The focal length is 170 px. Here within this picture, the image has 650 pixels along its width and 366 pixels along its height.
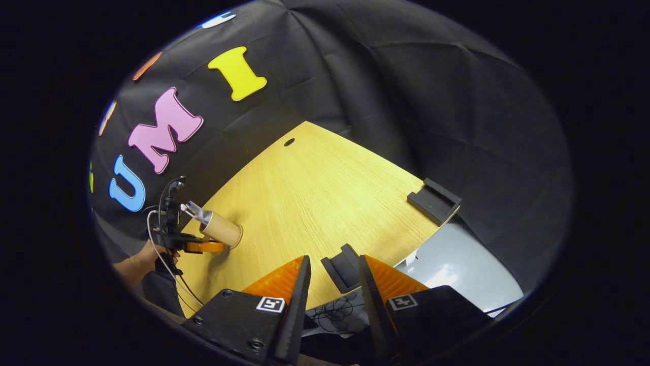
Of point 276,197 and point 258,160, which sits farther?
point 258,160

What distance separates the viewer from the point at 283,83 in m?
0.583

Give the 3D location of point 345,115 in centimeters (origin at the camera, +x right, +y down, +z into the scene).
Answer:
(9.9, -42.2, 75.3)

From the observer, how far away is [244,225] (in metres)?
0.421

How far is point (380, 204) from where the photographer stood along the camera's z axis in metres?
0.261

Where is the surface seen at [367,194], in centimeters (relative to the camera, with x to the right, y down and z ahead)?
(7.6, 1.5, 28.9)

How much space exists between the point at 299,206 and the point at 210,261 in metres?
0.403

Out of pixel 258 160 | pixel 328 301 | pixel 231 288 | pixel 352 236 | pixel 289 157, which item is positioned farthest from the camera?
pixel 258 160

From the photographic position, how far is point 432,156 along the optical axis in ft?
1.822

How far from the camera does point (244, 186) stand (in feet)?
1.974

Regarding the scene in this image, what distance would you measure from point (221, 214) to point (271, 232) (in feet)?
1.176

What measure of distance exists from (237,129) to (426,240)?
0.816 metres

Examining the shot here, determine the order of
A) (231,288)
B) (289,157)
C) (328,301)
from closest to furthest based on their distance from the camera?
(328,301), (231,288), (289,157)

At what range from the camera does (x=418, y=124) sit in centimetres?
50.5

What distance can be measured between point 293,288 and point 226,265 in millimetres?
400

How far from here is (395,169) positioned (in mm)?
296

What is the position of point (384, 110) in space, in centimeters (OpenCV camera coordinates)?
(25.3, -37.8, 59.7)

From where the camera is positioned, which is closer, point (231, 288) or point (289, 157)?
point (231, 288)

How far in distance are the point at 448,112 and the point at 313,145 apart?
47.9 cm

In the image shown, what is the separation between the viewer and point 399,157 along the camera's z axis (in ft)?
2.426

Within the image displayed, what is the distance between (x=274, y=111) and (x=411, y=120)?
2.011ft

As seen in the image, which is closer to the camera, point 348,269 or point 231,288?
point 348,269

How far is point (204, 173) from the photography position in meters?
0.659
